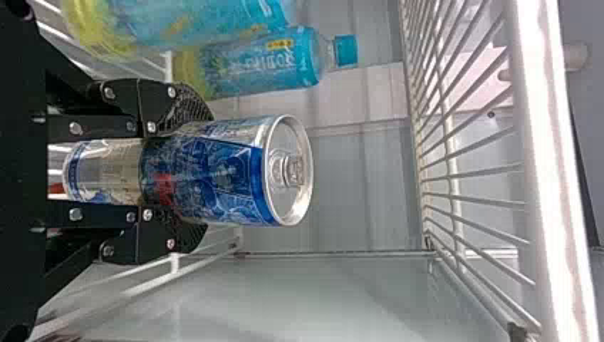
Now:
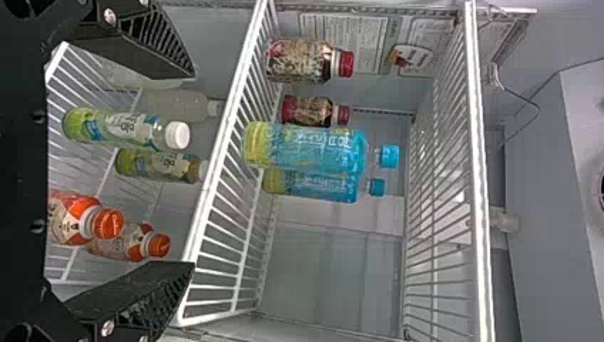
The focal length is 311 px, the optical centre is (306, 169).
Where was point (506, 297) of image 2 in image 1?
hidden
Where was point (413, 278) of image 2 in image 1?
[428, 172]
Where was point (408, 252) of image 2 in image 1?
[418, 137]
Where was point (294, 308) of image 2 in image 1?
[285, 238]
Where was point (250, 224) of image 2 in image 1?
hidden
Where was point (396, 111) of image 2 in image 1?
out of view
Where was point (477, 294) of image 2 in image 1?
[542, 199]
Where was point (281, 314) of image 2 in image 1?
[271, 248]
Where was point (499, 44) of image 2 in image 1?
out of view
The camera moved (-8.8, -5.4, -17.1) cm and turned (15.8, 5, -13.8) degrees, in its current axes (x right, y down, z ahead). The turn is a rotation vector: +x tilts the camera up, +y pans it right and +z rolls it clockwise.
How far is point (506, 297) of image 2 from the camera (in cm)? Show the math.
Match in image 1: hidden, so can't triangulate
Estimated depth ≈ 57.1 cm
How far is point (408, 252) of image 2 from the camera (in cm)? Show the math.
Match in image 1: (418, 137)
Lens distortion: small
Corrected for the turn = (418, 137) rotated by (-15.8, -5, 13.8) degrees = (384, 247)
Disparity in x = 384 − 408 = -24 px
Pixels from centre = 384 − 306 = 78 px
Depth = (focal length × move right − pixels from centre × move ahead) / disparity = (311 × (-8.8) − 78 × (-17.1)) / (-24) = (-2736.8 − (-1333.8)) / (-24) = -1403 / (-24) = 58.5 cm
